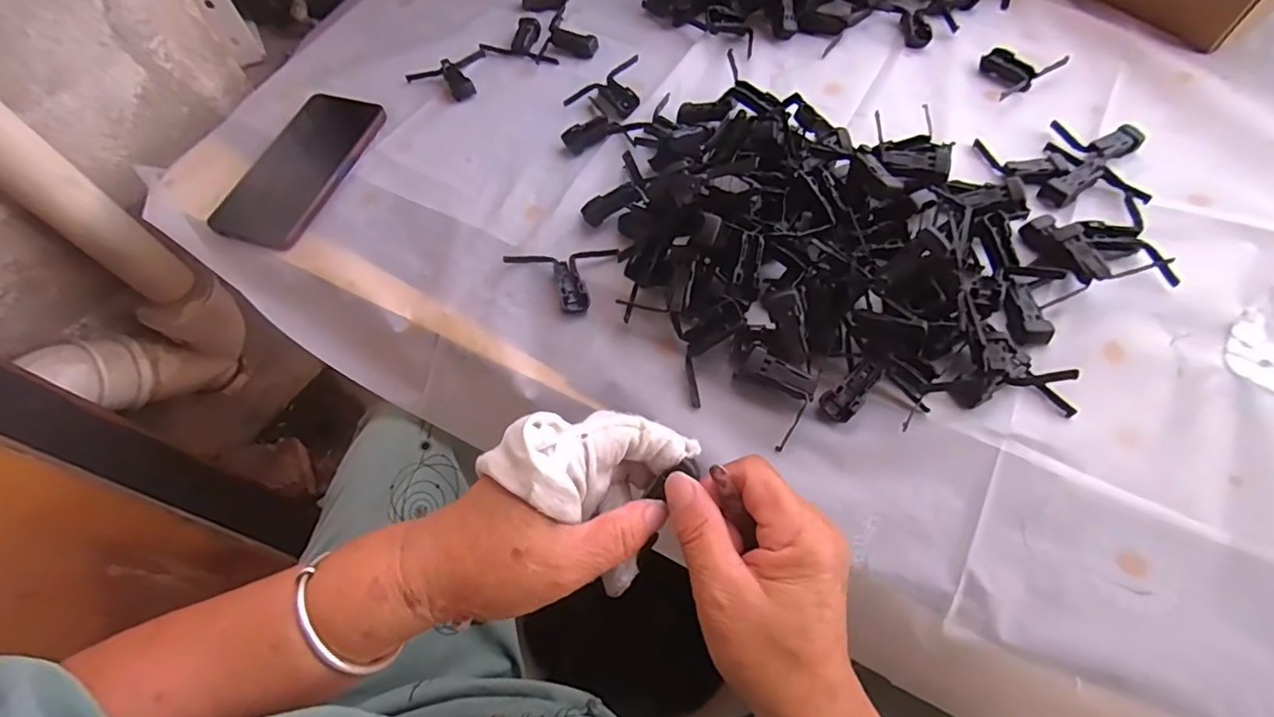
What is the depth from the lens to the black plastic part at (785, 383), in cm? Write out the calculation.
Opposite edges: (735, 359), (811, 402)
Physical size parallel to the image plane ≈ 5.5 cm
Apparent size = √((811 − 735)² + (402 − 359)²) = 87 px
Focal length ≈ 570 px
Distance = focal length × physical size / apparent size = 570 × 5.5 / 87 = 36.0 cm
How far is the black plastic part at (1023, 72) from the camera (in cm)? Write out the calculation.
Opposite edges: (1000, 100), (1066, 55)
Physical size parallel to the image plane ≈ 7.2 cm
Apparent size = √((1066 − 1000)² + (100 − 55)²) = 80 px
Distance = focal length × physical size / apparent size = 570 × 7.2 / 80 = 51.3 cm
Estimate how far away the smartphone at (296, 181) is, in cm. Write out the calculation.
Opposite edges: (361, 101), (244, 241)
Physical size parallel to the image plane ≈ 15.8 cm
Apparent size = √((361 − 244)² + (241 − 101)²) = 182 px
Distance = focal length × physical size / apparent size = 570 × 15.8 / 182 = 49.5 cm
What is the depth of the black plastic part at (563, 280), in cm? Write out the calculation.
Opposite edges: (503, 259), (618, 252)
Physical size parallel to the image plane ≈ 8.5 cm
Apparent size = √((618 − 503)² + (259 − 252)²) = 115 px
Distance = focal length × physical size / apparent size = 570 × 8.5 / 115 = 42.1 cm
